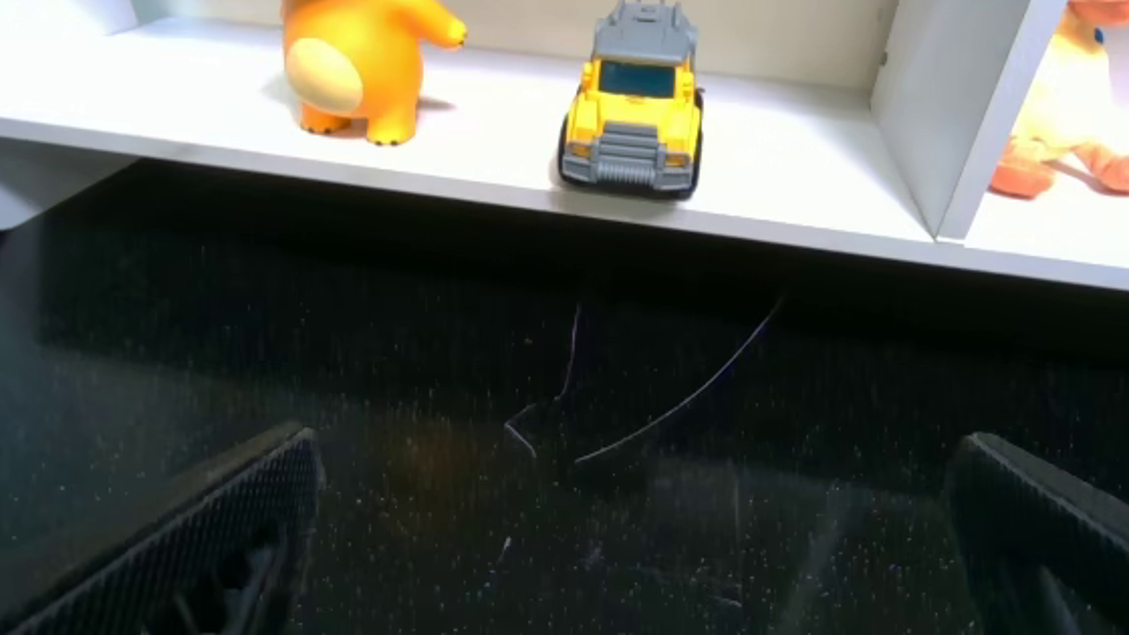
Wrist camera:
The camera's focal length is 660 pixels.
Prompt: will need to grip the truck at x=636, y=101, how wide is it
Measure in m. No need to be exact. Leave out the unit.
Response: 0.05

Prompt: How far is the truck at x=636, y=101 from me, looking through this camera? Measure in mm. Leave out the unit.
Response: 276

